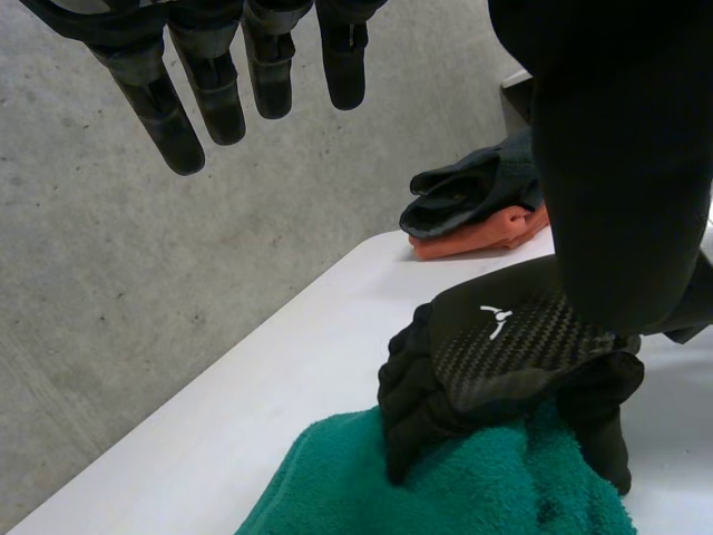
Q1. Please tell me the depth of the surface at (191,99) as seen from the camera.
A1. 28.1 inches

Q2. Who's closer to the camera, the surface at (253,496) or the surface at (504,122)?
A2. the surface at (253,496)

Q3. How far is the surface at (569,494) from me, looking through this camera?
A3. 7.3 inches

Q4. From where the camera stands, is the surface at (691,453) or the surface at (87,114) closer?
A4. the surface at (691,453)

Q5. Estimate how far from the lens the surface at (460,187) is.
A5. 23.8 inches

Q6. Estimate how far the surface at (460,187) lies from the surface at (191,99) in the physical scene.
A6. 18.1 inches

